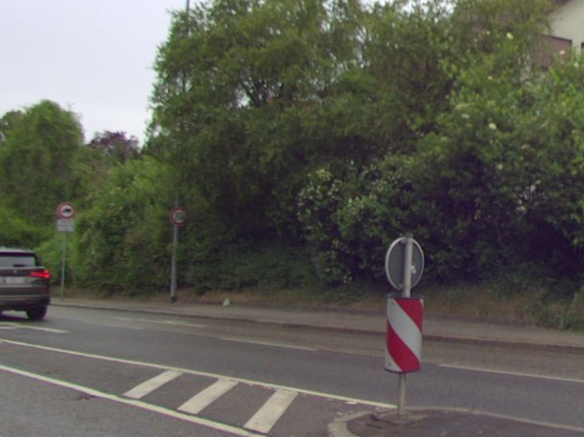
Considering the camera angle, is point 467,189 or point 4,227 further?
point 4,227

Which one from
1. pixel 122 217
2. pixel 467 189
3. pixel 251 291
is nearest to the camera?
pixel 467 189

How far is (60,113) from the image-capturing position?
172ft

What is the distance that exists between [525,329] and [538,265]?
2041mm

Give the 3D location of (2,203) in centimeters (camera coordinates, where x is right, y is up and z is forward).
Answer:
(-1622, 82, 5177)

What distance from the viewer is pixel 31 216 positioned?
51.4 meters

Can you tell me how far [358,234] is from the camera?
20.5 meters

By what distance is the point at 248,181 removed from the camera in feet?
78.8

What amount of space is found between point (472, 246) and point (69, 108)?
39.4 metres

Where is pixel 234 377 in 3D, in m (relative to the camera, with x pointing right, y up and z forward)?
(-0.68, -1.95, 10.61)

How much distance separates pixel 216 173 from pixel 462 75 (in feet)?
27.0

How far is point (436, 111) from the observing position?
2026cm

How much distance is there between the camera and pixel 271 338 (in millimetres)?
16825

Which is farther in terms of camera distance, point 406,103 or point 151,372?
point 406,103

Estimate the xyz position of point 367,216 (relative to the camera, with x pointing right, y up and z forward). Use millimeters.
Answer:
(1860, 58, 19979)

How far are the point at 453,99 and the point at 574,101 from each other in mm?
3094

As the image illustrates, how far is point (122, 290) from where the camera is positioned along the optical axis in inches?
1254

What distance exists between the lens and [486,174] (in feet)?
55.2

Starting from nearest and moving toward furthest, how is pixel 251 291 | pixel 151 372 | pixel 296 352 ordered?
pixel 151 372
pixel 296 352
pixel 251 291

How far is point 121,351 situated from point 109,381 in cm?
390

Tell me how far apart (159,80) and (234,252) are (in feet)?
18.6

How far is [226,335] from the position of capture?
1763cm

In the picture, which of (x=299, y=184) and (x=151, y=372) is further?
(x=299, y=184)
